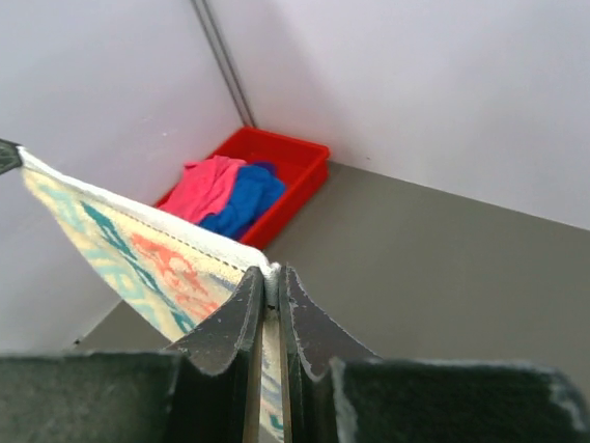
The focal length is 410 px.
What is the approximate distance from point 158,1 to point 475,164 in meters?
0.689

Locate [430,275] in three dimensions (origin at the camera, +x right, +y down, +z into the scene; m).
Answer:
(0.234, 0.093, 0.709)

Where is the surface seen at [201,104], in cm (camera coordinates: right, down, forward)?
(-22.2, -27.9, 95.6)

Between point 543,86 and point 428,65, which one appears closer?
point 543,86

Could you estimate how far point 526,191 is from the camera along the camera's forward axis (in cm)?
71.3

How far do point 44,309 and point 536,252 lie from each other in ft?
3.083

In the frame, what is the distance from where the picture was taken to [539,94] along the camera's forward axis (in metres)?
0.588

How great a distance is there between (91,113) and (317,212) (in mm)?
495

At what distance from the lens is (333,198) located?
2.959 ft

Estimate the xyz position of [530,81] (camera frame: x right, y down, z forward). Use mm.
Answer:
(335, -200, 582)

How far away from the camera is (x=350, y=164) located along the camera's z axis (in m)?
0.955

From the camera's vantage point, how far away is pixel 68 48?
0.702 m

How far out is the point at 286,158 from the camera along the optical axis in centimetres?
100.5

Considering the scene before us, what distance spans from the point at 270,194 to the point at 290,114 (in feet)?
0.661

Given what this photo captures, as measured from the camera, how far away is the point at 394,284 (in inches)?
28.14

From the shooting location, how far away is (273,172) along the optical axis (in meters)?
0.993

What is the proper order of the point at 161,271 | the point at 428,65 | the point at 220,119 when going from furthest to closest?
the point at 220,119
the point at 428,65
the point at 161,271

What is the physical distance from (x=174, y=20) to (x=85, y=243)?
712mm

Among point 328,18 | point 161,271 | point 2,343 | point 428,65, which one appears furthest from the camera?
point 2,343

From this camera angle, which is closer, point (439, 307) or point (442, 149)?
point (439, 307)

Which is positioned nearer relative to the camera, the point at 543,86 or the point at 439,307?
the point at 543,86

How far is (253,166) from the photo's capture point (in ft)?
3.219

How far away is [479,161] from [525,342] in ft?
1.028
